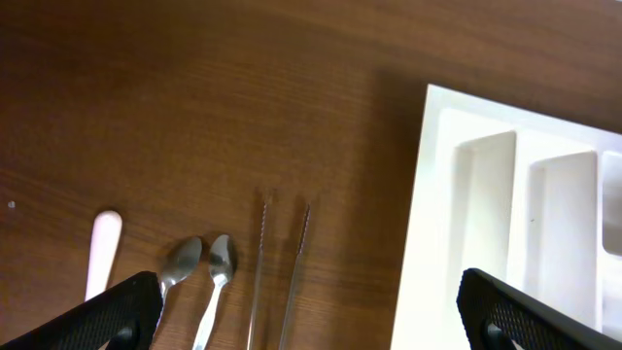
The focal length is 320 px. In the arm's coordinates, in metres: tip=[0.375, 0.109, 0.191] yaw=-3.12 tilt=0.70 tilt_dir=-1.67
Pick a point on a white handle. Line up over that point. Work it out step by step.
White handle: at (107, 225)
Where the gripper would land: (288, 262)
Offset right in the image ≈ -0.159 m
Offset up in the image ≈ 0.030 m
Image right, in the arm's axes = (cos(yaw), sin(yaw)) = (cos(-3.12), sin(-3.12)) = (-1.000, -0.022)
Image up, in the arm's axes = (-sin(yaw), cos(yaw)) = (0.022, -1.000)
Move = offset right × image right + offset up × image up = -0.159 × (-1.000, -0.022) + 0.030 × (0.022, -1.000) = (0.160, -0.027) m
Goal = tip + move = (0.375, 0.109) + (0.160, -0.027) = (0.535, 0.082) m
Distance to move = √(0.160² + (-0.027)²) = 0.162 m
Lined up before the move (within 0.02 m)? 0.162 ≥ 0.02, so no
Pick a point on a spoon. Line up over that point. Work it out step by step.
Spoon: at (224, 262)
Where the gripper would land: (288, 262)
Offset right in the image ≈ -0.057 m
Offset up in the image ≈ 0.000 m
Image right, in the arm's axes = (cos(yaw), sin(yaw)) = (cos(-3.12), sin(-3.12)) = (-1.000, -0.022)
Image up, in the arm's axes = (-sin(yaw), cos(yaw)) = (0.022, -1.000)
Move = offset right × image right + offset up × image up = -0.057 × (-1.000, -0.022) + 0.000 × (0.022, -1.000) = (0.057, 0.001) m
Goal = tip + move = (0.375, 0.109) + (0.057, 0.001) = (0.432, 0.110) m
Distance to move = √(0.057² + 0.001²) = 0.057 m
Lined up before the move (within 0.02 m)? 0.057 ≥ 0.02, so no
